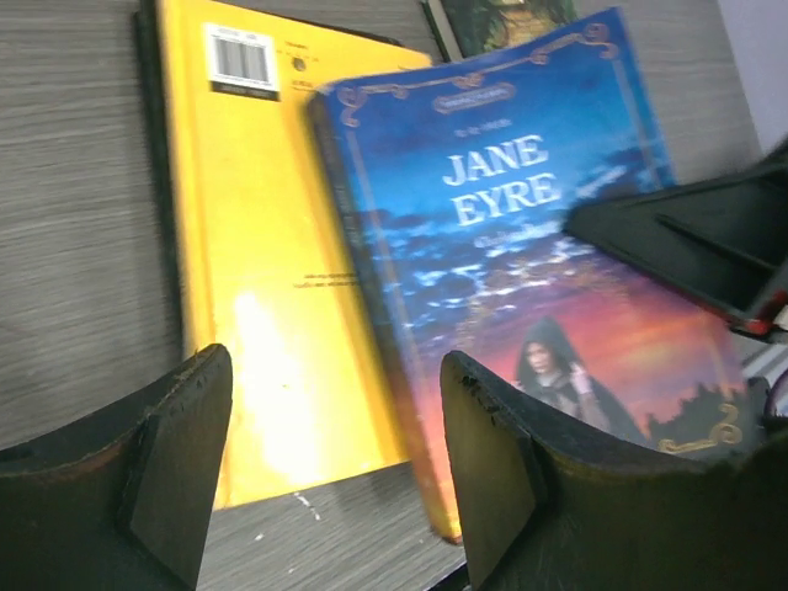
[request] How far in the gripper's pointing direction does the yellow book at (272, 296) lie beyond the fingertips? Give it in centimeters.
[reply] Approx. 6.2 centimeters.
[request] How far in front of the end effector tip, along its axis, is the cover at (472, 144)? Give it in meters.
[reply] Still 0.127 meters.
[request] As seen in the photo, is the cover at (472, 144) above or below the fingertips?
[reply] The cover at (472, 144) appears above the fingertips in the photo.
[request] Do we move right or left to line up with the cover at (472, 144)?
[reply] Right!
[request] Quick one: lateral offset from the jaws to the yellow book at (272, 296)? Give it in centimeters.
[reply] Roughly 2.7 centimeters left for the yellow book at (272, 296).
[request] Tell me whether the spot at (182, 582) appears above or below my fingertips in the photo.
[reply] In the photo, the spot at (182, 582) is below the fingertips.
